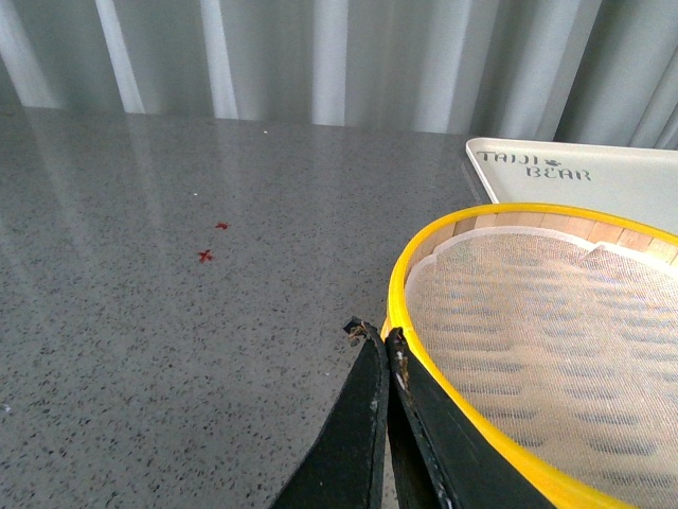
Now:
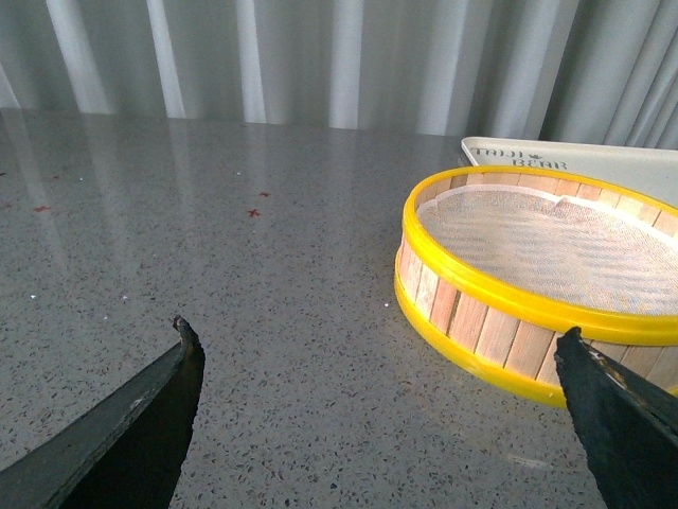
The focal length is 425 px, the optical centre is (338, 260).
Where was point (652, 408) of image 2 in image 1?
on the gripper
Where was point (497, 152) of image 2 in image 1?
[508, 157]
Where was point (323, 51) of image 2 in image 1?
[303, 36]
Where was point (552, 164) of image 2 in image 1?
[573, 175]
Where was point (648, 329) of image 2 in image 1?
out of view
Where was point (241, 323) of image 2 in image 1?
[160, 457]
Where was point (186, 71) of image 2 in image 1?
[142, 60]
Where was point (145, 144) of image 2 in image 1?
[91, 151]
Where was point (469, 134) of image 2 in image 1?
[475, 131]
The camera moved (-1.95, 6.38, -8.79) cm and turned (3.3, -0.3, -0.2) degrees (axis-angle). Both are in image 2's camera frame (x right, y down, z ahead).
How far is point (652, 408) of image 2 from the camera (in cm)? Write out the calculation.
Match in image 1: it moves with the camera, so can't triangulate
Estimated depth ≈ 7.3 cm
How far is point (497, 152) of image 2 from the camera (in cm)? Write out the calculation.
Match in image 1: (508, 157)
Lens distortion: small
Without the rotation = (508, 157) rotated by (-3.3, 0.3, 0.2) degrees = (509, 183)
Disparity in y = 183 − 152 = 31 px
Pixels from centre = 183 − 260 = -77 px
Depth = (focal length × move down − pixels from centre × move ahead) ÷ disparity = (425 × 6.38 − (-77) × (-8.79)) ÷ 31 = (2711.5 − 676.83) ÷ 31 = 2034.67 ÷ 31 = 65.6 cm
